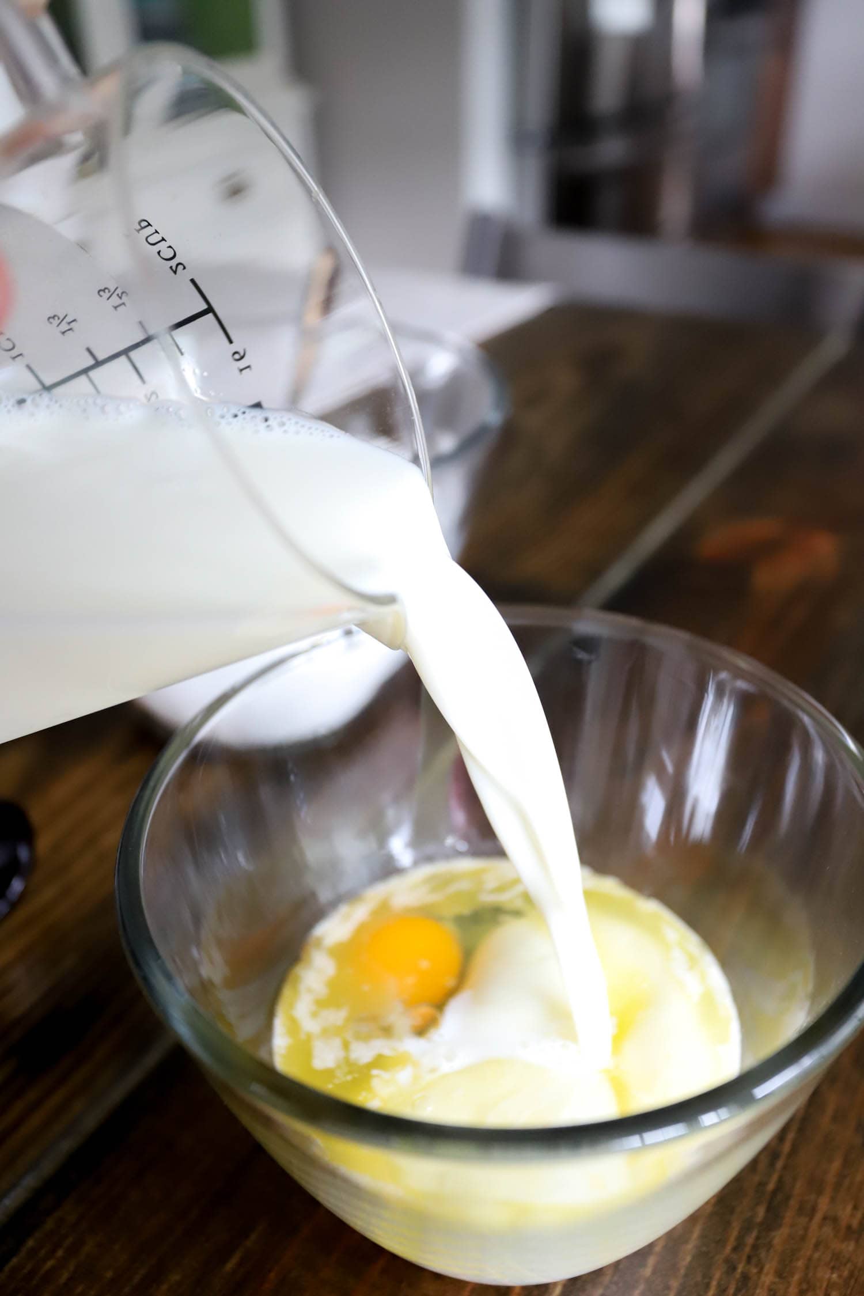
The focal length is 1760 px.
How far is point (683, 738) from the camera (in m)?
0.579
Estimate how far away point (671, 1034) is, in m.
0.522
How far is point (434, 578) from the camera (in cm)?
50.9
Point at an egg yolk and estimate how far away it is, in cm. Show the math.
Pixel: (412, 959)
Edges: (360, 950), (461, 968)
Span in pixels = √((461 - 360)² + (968 - 950)²) = 103 px
Physical span ≈ 3.2 cm
Depth = focal length × physical span / span in pixels = 1760 × 3.2 / 103 = 54.7 cm
